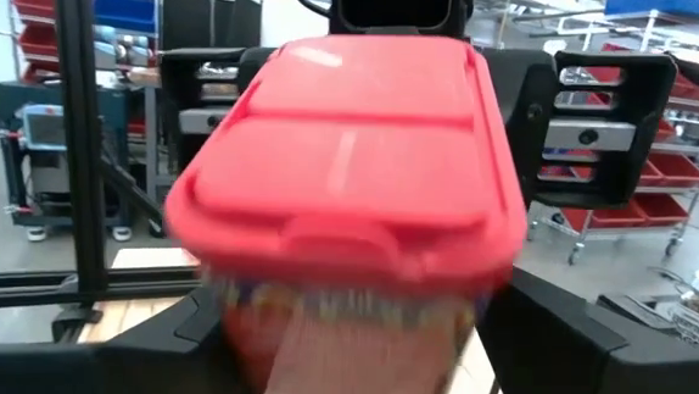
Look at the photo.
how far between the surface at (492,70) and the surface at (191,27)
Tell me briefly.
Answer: Approximately 4.1m.
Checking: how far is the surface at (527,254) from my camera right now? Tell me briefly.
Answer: Estimated at 3.0m.
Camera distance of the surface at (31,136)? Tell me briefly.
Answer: The surface at (31,136) sits about 2.0m away.
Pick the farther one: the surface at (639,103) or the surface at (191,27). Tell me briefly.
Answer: I think the surface at (191,27).
